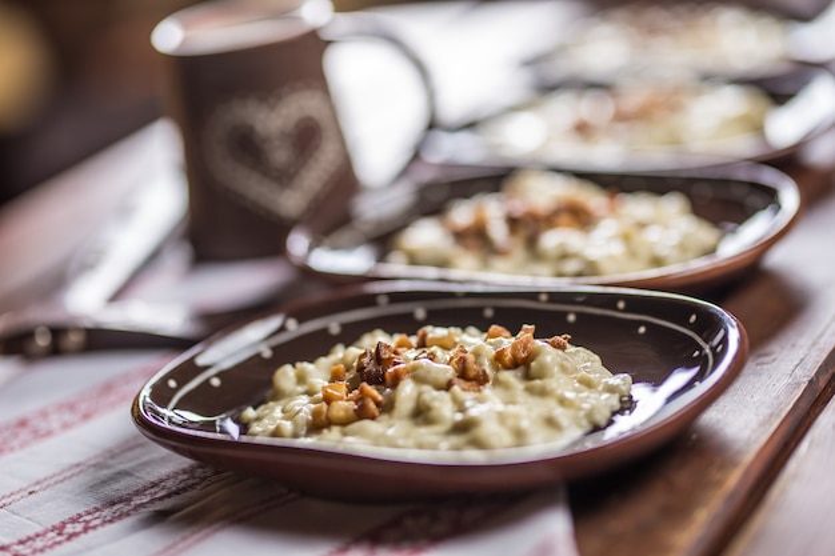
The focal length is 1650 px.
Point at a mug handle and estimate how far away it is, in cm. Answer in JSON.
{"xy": [408, 54], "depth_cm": 80.6}
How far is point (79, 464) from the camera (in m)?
0.599
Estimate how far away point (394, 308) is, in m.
0.638
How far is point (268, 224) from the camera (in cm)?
77.4
